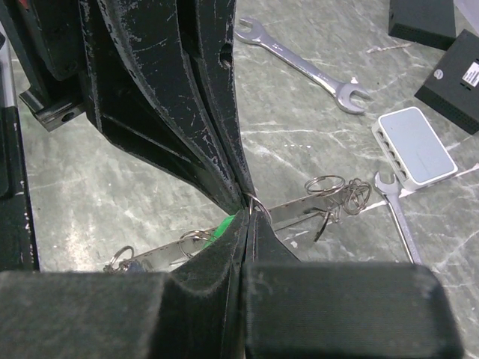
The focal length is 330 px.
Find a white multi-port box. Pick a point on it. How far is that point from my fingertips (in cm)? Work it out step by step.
Where the fingertips would meet: at (252, 218), depth ≈ 14.9 cm
White multi-port box: at (412, 146), depth ≈ 41.4 cm
Ahead = object depth − fingertip depth = 41.4 − 14.9 = 26.5 cm
Right of the fingertips ≈ 19.4 cm
Down from the fingertips ≈ -5.9 cm
Straight-line distance = √(ahead² + right² + down²) = √(26.5² + 19.4² + (-5.9)²) = 33.4 cm
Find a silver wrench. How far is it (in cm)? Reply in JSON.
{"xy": [341, 90], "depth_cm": 45.5}
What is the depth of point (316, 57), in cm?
48.0
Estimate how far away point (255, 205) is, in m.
0.168
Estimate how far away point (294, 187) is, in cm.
39.3
